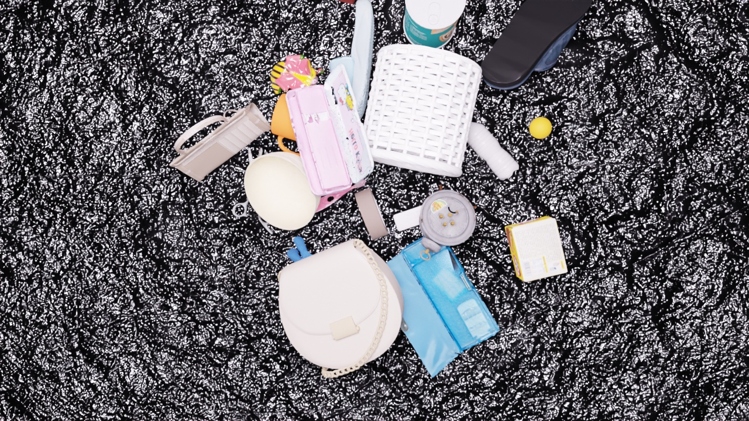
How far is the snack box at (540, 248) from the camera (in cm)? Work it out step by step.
Edges: (529, 220), (543, 278)
Physical span ~ 11.2 cm
Apparent span = sqrt((543 - 529)**2 + (278 - 220)**2) = 60 px
Focal length ~ 540 px
Distance from the camera = focal length * physical span / apparent span = 540 * 11.2 / 60 = 100.8 cm
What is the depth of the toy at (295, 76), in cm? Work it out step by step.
Edges: (271, 82), (320, 69)
Physical span ~ 9.7 cm
Apparent span = sqrt((320 - 271)**2 + (82 - 69)**2) = 51 px
Distance from the camera = focal length * physical span / apparent span = 540 * 9.7 / 51 = 102.7 cm
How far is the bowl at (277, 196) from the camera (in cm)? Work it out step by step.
Edges: (283, 151), (283, 230)
Physical span ~ 14.6 cm
Apparent span = 230 - 151 = 79 px
Distance from the camera = focal length * physical span / apparent span = 540 * 14.6 / 79 = 99.8 cm
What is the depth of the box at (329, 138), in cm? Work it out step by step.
Edges: (311, 85), (343, 190)
Physical span ~ 18.6 cm
Apparent span = sqrt((343 - 311)**2 + (190 - 85)**2) = 110 px
Distance from the camera = focal length * physical span / apparent span = 540 * 18.6 / 110 = 91.3 cm
